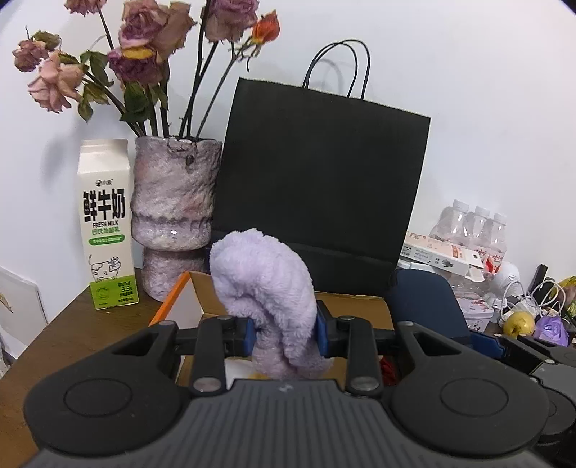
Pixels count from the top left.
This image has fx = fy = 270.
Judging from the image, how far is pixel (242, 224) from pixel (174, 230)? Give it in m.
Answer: ~0.089 m
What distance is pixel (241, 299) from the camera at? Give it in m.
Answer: ~0.119 m
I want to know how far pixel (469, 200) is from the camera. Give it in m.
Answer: ~0.434 m
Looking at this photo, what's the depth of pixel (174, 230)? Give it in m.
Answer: ~0.320 m
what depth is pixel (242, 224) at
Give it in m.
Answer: ~0.333 m
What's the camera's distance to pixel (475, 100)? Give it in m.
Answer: ~0.366 m
